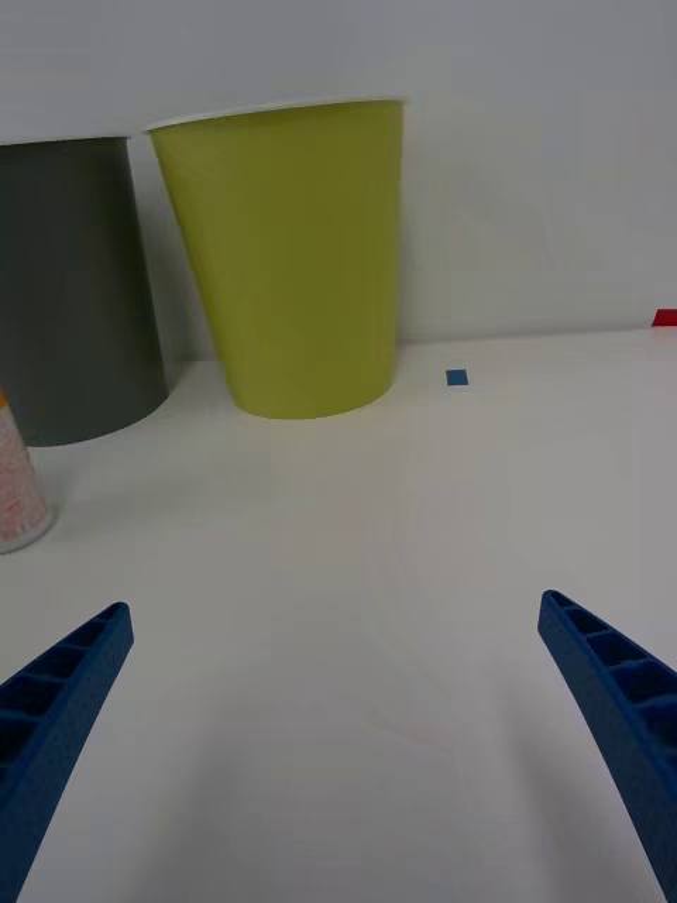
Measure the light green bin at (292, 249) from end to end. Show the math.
Physical span ≈ 22.6 cm
Edge pixels: (275, 110), (309, 417)
Apparent span = √((309 - 275)² + (417 - 110)²) = 309 px
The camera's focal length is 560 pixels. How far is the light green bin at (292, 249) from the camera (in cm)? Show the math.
Depth = focal length × physical span / apparent span = 560 × 22.6 / 309 = 41.0 cm
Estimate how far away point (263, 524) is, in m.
0.351
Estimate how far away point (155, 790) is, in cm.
20.8
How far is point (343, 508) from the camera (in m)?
0.357
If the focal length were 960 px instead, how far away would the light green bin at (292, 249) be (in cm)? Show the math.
Depth = focal length × physical span / apparent span = 960 × 22.6 / 309 = 70.2 cm
